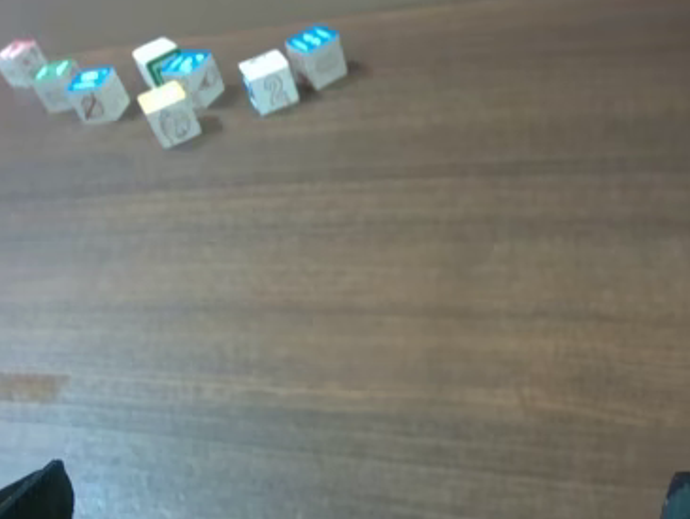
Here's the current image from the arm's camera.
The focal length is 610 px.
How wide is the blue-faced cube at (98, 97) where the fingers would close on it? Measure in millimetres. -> Something like 40 mm.
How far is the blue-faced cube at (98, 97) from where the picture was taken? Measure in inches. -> About 18.1 in from the camera.
